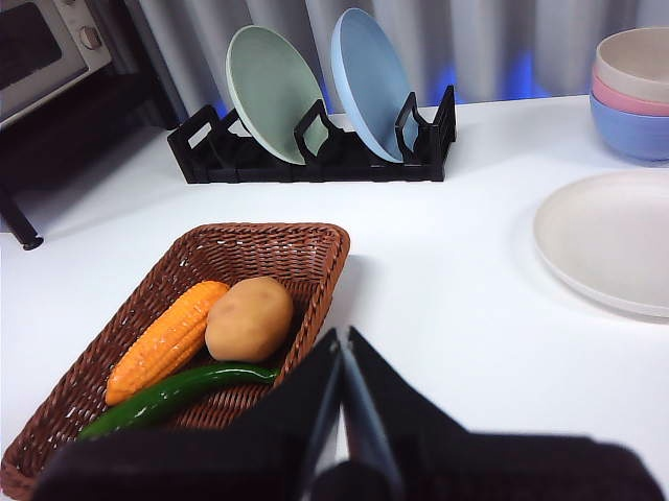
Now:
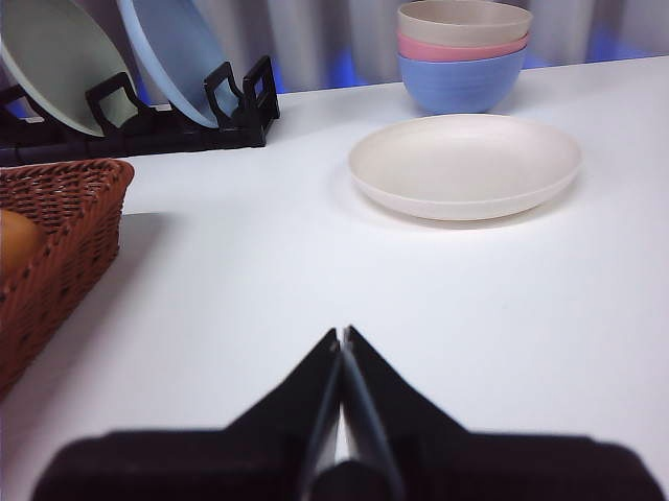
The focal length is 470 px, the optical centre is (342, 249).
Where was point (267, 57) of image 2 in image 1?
[450, 87]
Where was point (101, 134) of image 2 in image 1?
[303, 162]
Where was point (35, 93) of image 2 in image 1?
[258, 136]
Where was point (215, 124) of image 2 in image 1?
[400, 160]
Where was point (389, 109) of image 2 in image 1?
[571, 135]
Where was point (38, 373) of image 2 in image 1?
hidden
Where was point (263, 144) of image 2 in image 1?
[443, 178]
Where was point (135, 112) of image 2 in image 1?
[327, 135]
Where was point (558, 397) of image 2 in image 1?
out of view
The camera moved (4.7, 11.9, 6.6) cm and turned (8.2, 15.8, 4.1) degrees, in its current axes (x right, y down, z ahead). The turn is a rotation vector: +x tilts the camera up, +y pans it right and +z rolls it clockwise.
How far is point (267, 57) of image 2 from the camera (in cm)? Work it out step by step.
Same point in image 1: (450, 87)
Lens distortion: small
Corrected for the turn = (450, 87) rotated by (-8.2, -15.8, -4.1) degrees = (308, 160)
Disparity in y = 160 - 57 = 103 px
Pixels from centre = 160 - 249 = -89 px
Depth = (focal length * move down - pixels from centre * move ahead) / disparity = (470 * 11.9 - (-89) * 6.6) / 103 = (5593 - (-587.4)) / 103 = 6180.4 / 103 = 60.0 cm
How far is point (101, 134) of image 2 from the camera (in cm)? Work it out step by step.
Same point in image 1: (303, 162)
Lens distortion: small
Corrected for the turn = (303, 162) rotated by (-8.2, -15.8, -4.1) degrees = (163, 235)
Disparity in y = 235 - 134 = 101 px
Pixels from centre = 235 - 249 = -14 px
Depth = (focal length * move down - pixels from centre * move ahead) / disparity = (470 * 11.9 - (-14) * 6.6) / 101 = (5593 - (-92.4)) / 101 = 5685.4 / 101 = 56.3 cm
